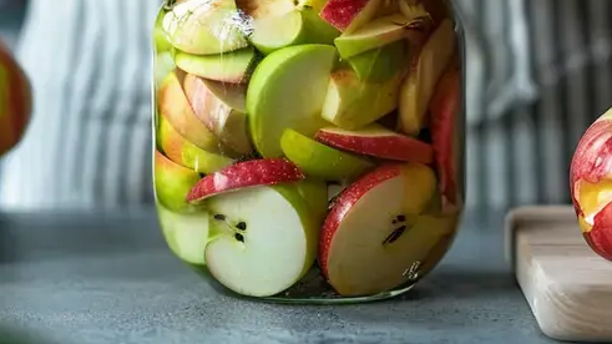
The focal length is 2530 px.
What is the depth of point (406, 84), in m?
1.07
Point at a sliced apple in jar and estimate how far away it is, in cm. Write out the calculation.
Location: (380, 232)
Edge pixels: (334, 291), (430, 170)
Apparent size = sqrt((430 - 334)**2 + (291 - 170)**2) = 154 px
Real size ~ 6.6 cm
Distance from the camera = focal length * real size / apparent size = 2530 * 6.6 / 154 = 108.4 cm
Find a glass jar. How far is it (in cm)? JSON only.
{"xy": [309, 91], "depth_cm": 105.8}
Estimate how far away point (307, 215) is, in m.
1.07
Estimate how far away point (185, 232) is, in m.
1.10
